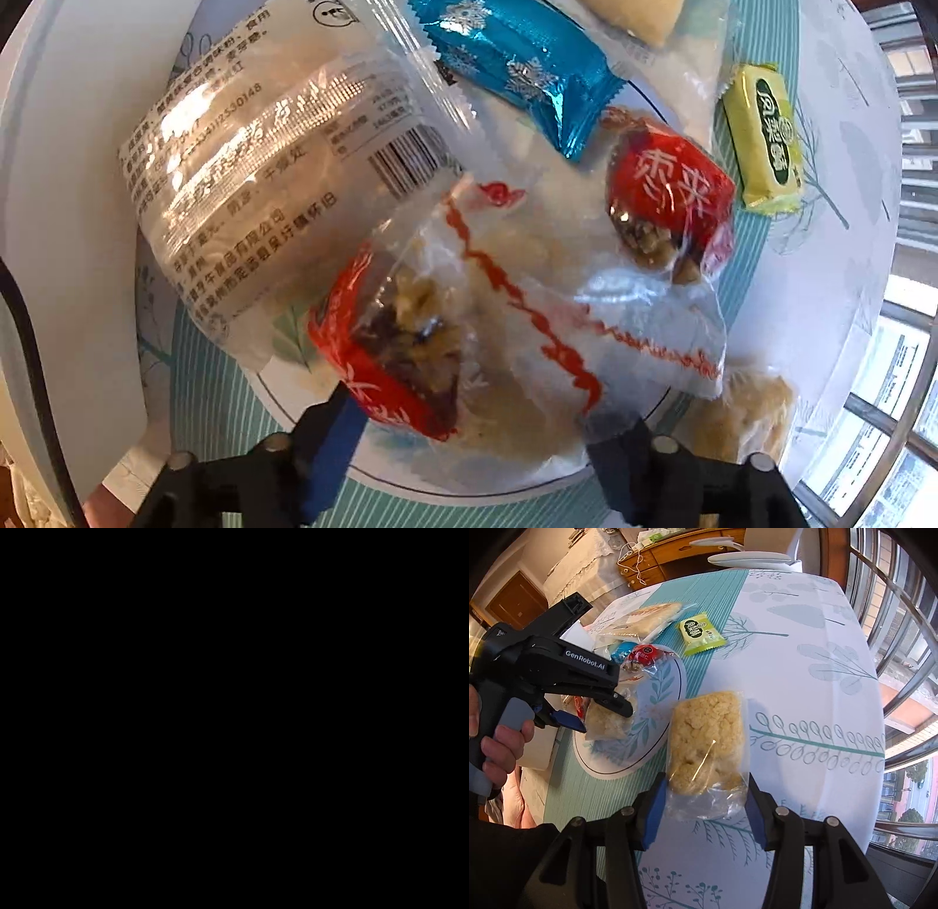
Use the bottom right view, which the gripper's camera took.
depth check: the green-yellow small pack seen at (701, 633) vs the table seen at (806, 668), which is farther
Of the pair the green-yellow small pack seen at (701, 633) and the table seen at (806, 668), the one farther out is the green-yellow small pack.
depth check: the spot at pixel (840, 685) vs the beige long pack seen at (651, 616), which is farther
Of the pair the spot at pixel (840, 685) and the beige long pack seen at (651, 616), the one farther out is the beige long pack seen at (651, 616).
depth check: the spot at pixel (641, 803) vs the spot at pixel (620, 769), which is farther
Of the pair the spot at pixel (641, 803) and the spot at pixel (620, 769), the one farther out is the spot at pixel (620, 769).
depth check: the plate seen at (660, 710) vs the spot at pixel (807, 786), which is farther
Of the pair the plate seen at (660, 710) and the spot at pixel (807, 786), the one farther out is the plate seen at (660, 710).
